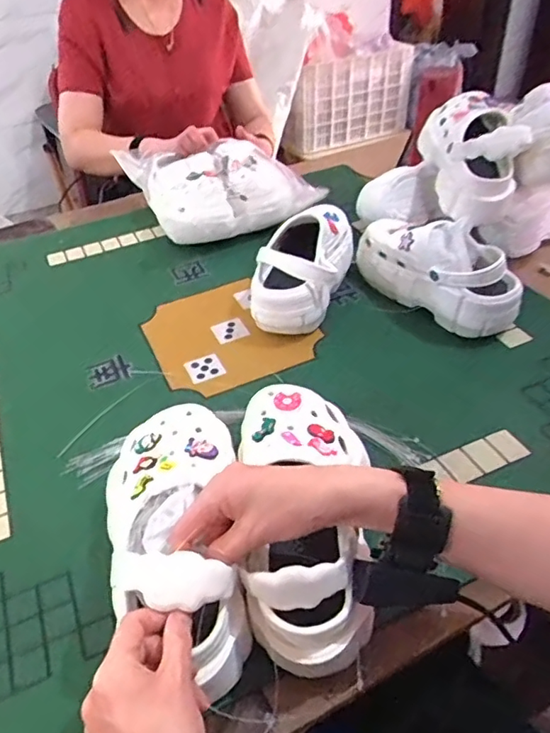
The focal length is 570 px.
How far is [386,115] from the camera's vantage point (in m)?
2.625

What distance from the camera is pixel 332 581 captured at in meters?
0.401

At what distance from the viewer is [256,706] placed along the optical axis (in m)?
0.434

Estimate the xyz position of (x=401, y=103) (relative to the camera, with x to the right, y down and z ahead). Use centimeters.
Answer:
(58.2, -120.8, 260.8)

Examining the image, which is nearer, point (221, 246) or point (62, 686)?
point (62, 686)

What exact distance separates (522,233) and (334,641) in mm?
715

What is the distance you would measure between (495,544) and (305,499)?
132mm

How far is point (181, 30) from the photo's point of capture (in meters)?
1.186

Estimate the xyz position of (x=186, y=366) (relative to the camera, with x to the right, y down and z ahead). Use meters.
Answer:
(-0.115, 0.000, 0.738)

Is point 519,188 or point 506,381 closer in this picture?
point 506,381

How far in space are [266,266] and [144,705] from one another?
547 millimetres

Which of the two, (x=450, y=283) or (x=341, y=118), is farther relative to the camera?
(x=341, y=118)

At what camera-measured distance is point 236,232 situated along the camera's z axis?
92.7 cm

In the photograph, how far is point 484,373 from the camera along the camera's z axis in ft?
2.423

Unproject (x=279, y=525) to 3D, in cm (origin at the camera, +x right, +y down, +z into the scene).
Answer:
(0.3, 10.7, 38.2)

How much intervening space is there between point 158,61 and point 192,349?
777mm

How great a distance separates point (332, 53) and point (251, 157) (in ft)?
5.449

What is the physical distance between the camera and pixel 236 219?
93.3cm

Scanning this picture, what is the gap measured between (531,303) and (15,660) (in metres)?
0.725

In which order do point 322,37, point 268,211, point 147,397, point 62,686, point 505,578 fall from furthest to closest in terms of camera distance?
point 322,37 > point 268,211 > point 147,397 > point 62,686 > point 505,578

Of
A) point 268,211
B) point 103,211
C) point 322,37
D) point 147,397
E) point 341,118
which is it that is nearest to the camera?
point 147,397

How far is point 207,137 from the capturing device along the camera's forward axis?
101.4 centimetres

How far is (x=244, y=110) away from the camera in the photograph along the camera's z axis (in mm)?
1274
